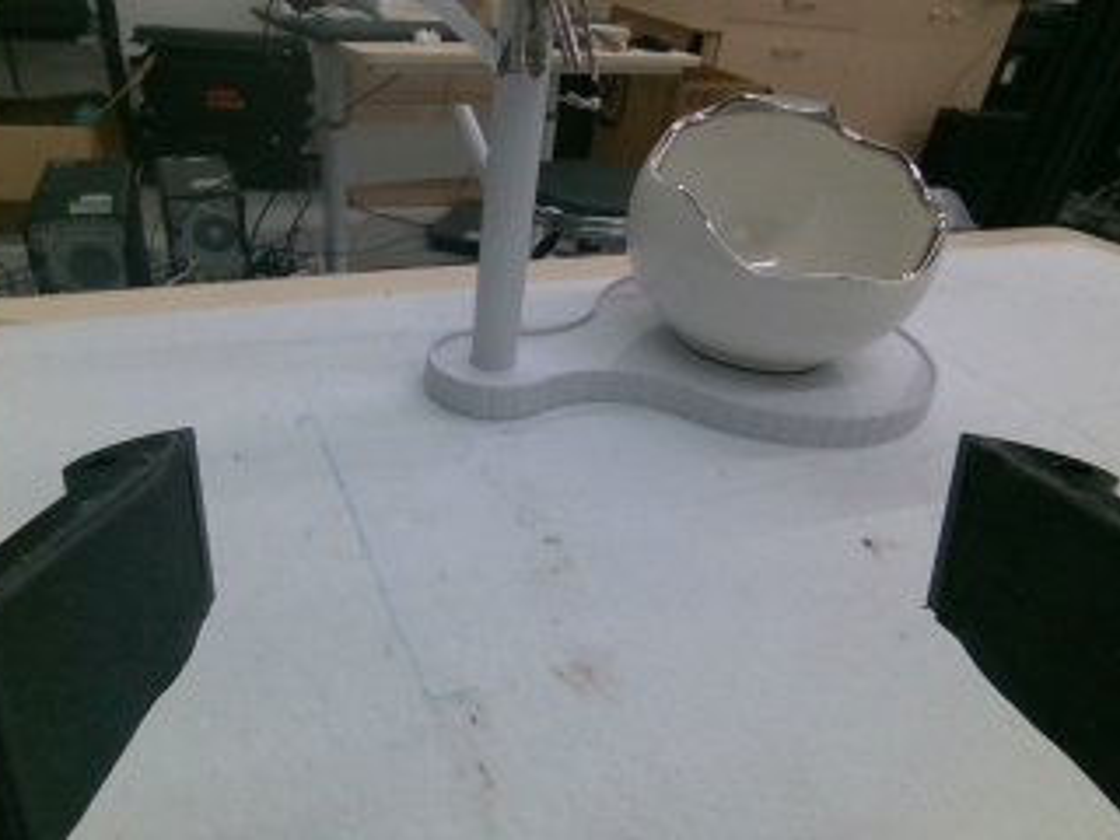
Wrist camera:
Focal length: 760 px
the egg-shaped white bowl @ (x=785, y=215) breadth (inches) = 5.0
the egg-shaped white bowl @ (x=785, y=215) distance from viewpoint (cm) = 38.6
